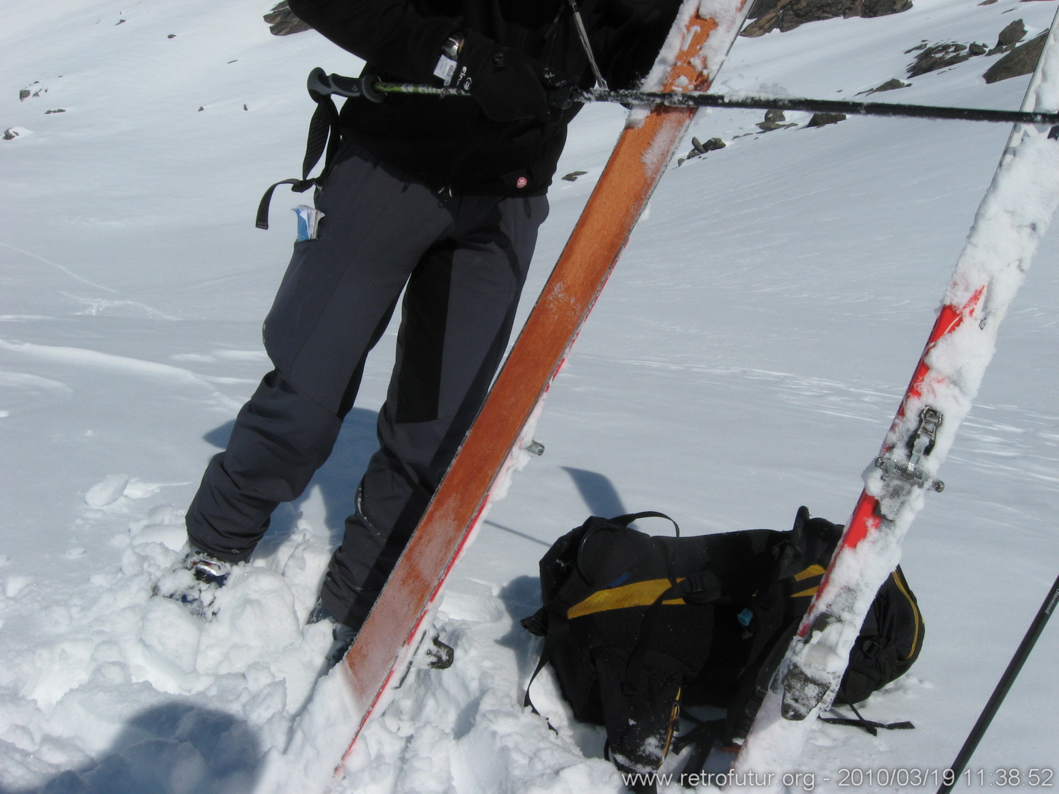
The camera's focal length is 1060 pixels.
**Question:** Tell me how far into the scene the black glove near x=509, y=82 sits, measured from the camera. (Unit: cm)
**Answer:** 142.3cm

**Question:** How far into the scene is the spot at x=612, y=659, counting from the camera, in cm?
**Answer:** 155.5cm

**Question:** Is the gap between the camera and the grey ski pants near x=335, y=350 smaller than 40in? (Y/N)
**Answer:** N

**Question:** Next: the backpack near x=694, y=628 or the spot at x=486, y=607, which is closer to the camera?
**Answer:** the backpack near x=694, y=628

